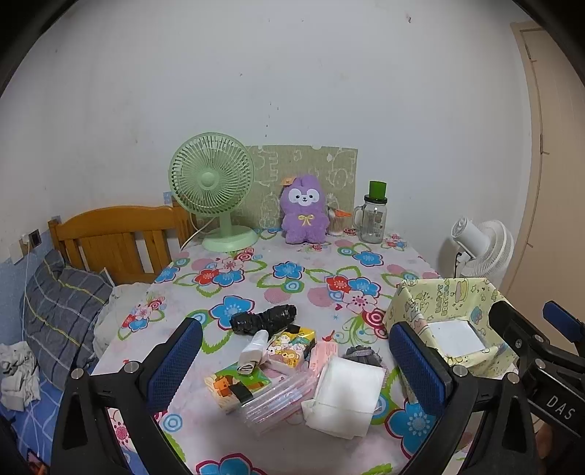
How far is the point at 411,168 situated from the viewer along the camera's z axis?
0.700 meters

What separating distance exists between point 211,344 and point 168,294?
0.184 m

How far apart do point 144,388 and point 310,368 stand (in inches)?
10.00

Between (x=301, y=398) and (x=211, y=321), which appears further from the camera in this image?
(x=211, y=321)

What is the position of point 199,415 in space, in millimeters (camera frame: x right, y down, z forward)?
(-116, 195, 204)

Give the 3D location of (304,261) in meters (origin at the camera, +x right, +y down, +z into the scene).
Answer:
(0.024, 0.014, 0.560)

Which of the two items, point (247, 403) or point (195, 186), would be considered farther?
point (195, 186)

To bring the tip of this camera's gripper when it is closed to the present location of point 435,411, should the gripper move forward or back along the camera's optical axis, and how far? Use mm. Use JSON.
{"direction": "back", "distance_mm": 77}

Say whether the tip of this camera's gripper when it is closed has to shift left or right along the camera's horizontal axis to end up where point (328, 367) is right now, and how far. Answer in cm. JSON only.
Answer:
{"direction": "right", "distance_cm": 3.8}

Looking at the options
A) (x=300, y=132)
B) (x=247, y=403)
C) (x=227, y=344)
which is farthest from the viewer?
(x=300, y=132)

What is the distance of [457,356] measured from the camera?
26.0cm

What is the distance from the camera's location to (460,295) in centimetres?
30.3

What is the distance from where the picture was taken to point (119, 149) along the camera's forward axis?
1.951ft

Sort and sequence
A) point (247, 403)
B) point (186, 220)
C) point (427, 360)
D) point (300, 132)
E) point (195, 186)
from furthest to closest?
point (186, 220) > point (300, 132) > point (195, 186) > point (247, 403) > point (427, 360)

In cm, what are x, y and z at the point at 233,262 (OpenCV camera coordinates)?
(-15.6, 1.8, 55.4)

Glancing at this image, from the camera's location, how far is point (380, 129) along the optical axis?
2.096 ft

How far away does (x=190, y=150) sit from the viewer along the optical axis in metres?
0.446

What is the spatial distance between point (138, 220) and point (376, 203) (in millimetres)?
829

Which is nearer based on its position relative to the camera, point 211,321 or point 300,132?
point 211,321

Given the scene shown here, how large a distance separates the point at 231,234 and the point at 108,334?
1.539ft

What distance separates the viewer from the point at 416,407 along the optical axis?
0.207 m

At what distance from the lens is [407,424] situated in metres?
0.189

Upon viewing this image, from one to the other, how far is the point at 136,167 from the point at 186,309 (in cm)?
62.9

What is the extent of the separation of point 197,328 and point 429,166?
2.931 ft

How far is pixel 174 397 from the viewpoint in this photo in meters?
0.221

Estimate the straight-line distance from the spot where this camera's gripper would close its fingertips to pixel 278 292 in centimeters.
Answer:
31.6

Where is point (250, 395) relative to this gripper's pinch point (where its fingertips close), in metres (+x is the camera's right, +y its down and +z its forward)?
(-0.052, 0.131, 0.094)
